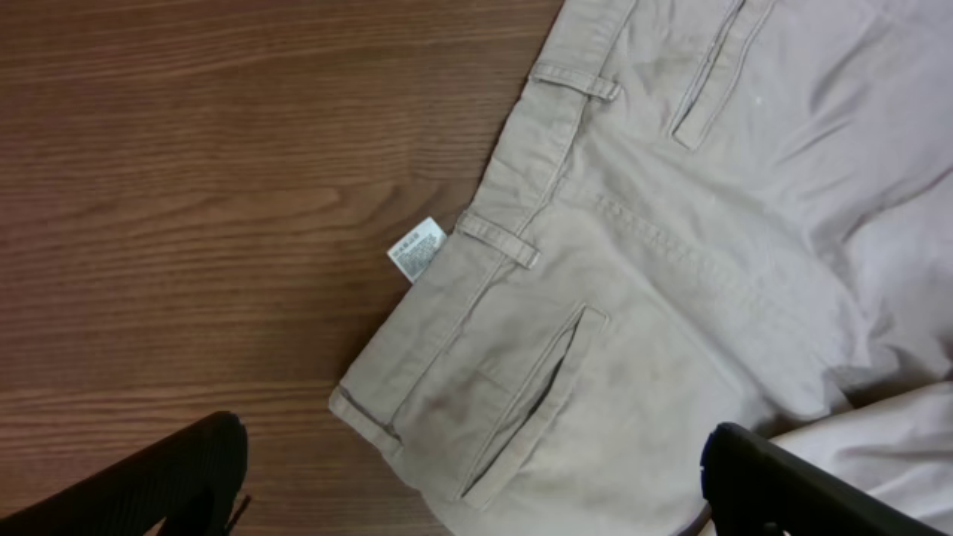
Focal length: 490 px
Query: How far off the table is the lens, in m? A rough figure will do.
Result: 0.31
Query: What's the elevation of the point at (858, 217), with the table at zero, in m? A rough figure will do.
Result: 0.00
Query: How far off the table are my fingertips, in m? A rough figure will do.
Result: 0.22
